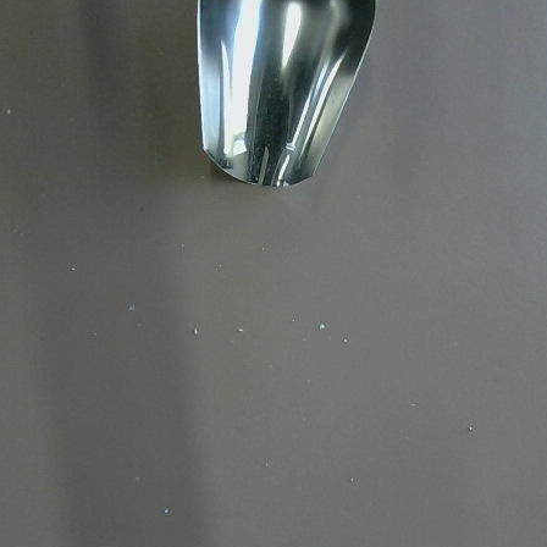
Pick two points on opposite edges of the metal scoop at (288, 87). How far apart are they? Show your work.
Real size ≈ 8.5 cm
Edge pixels: (200, 87), (351, 87)
Size in pixels = 351 - 200 = 151 px
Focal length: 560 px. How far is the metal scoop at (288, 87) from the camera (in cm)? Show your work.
Depth = focal length * real size / size in pixels = 560 * 8.5 / 151 = 31.5 cm
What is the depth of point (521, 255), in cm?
36.5
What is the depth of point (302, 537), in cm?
38.0
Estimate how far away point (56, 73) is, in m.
0.340
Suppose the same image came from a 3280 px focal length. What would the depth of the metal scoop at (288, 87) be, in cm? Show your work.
Depth = focal length * real size / size in pixels = 3280 * 8.5 / 151 = 184.6 cm
